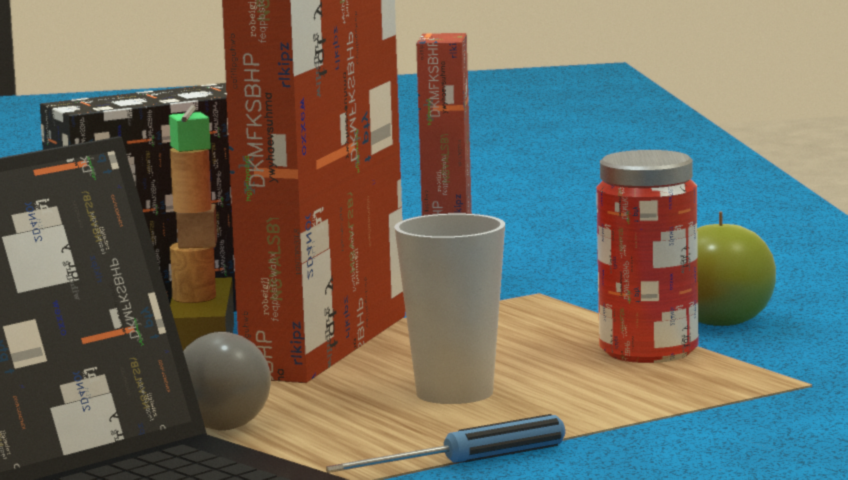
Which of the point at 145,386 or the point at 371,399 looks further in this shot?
the point at 371,399

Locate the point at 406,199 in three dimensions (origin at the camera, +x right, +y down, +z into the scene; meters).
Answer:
(-0.016, -0.036, 2.448)

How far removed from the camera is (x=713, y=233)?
1955mm

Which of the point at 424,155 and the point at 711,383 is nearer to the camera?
the point at 711,383

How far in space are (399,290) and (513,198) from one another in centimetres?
44.3

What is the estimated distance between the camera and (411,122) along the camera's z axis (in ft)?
9.270

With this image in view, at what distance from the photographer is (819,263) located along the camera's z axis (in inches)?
84.94

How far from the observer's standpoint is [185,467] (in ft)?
5.363

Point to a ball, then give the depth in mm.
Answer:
(228, 379), 1721 mm

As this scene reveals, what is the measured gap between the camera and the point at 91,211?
5.556 feet

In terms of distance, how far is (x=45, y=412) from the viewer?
1639 millimetres

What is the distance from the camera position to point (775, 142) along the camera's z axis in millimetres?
6339

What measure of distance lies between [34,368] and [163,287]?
11.1 centimetres

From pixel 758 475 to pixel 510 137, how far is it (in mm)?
1127

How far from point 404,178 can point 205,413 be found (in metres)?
0.838

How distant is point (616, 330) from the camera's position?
6.162 ft

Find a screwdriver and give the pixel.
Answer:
(483, 442)

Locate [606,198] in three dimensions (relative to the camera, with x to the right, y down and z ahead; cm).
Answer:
(12.4, -2.8, 186.4)

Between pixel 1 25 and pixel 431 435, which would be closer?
pixel 431 435
